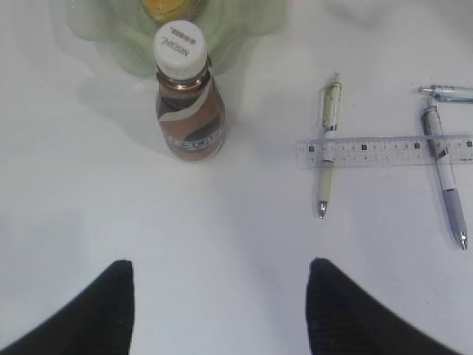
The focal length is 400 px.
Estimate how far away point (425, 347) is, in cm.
7.4
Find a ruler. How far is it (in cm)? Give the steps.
Position in the image: (403, 150)
Endpoints: (384, 137), (385, 166)
Size in the image = √((385 − 384)² + (166 − 137)²) = 29 px
Physical size ≈ 2.9 cm
Distance = focal length × physical size ÷ size in the image = 400 × 2.9 ÷ 29 = 40.0 cm
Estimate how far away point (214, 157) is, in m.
0.393
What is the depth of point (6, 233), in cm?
37.8
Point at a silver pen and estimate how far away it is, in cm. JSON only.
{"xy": [432, 122], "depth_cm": 39.3}
